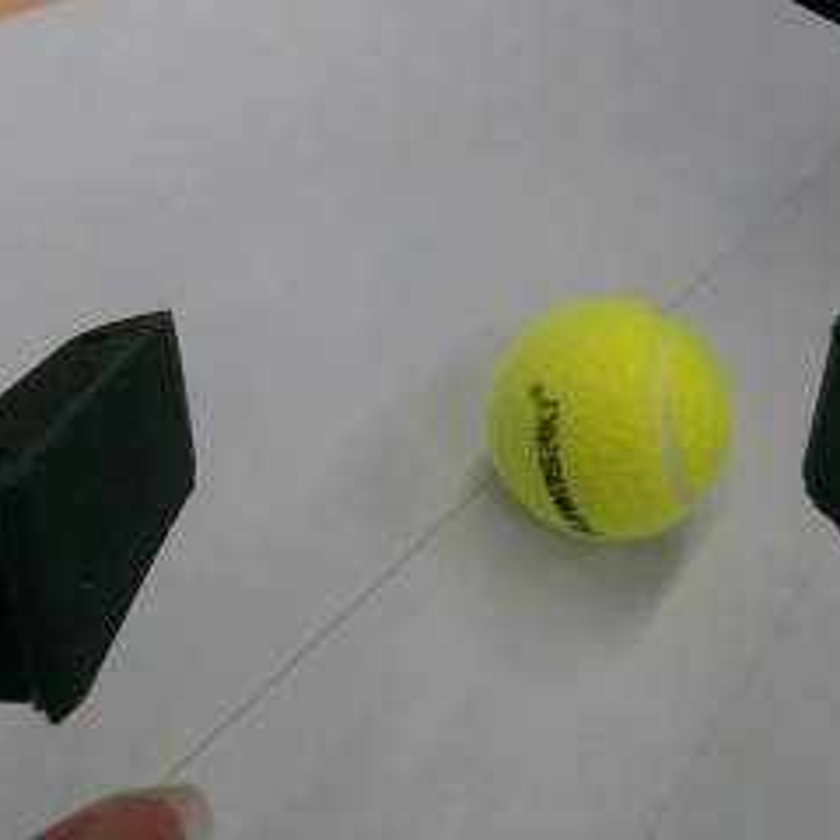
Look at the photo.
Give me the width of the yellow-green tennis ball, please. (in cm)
For the yellow-green tennis ball, the width is 6.1 cm.
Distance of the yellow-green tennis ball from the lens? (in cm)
Measured from the camera, the yellow-green tennis ball is 18.4 cm away.
